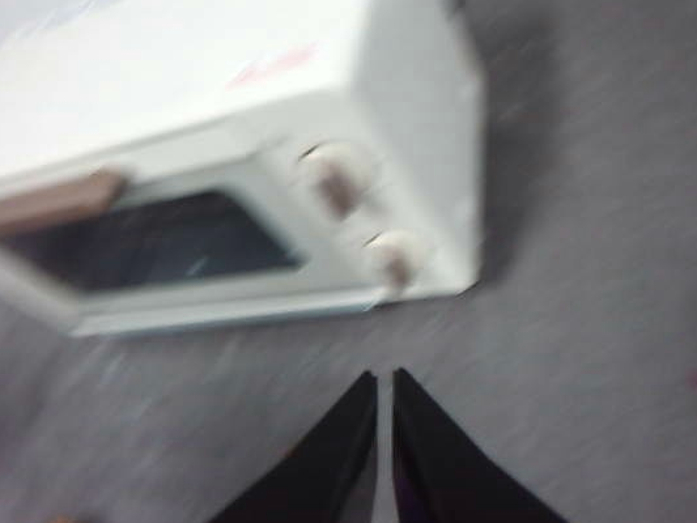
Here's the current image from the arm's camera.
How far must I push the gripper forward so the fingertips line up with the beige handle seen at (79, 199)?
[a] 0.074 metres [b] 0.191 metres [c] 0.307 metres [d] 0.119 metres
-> [b] 0.191 metres
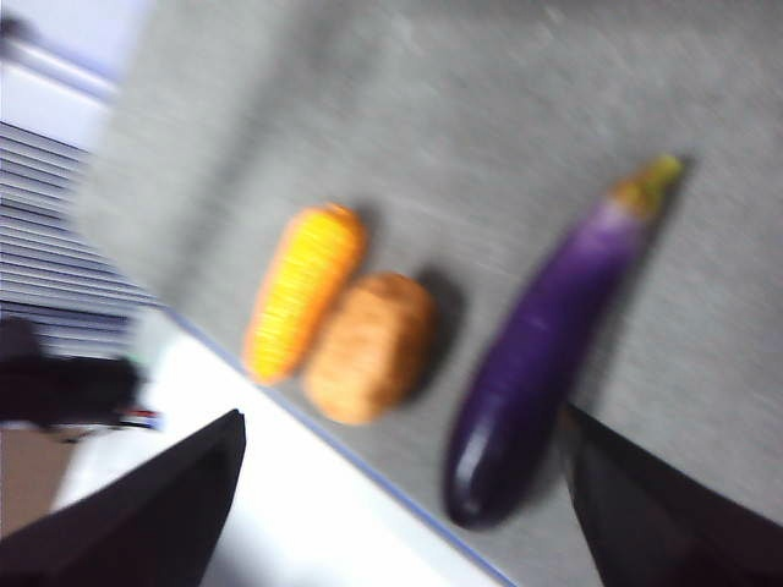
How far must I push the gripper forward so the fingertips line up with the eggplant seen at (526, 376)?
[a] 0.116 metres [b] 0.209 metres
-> [a] 0.116 metres
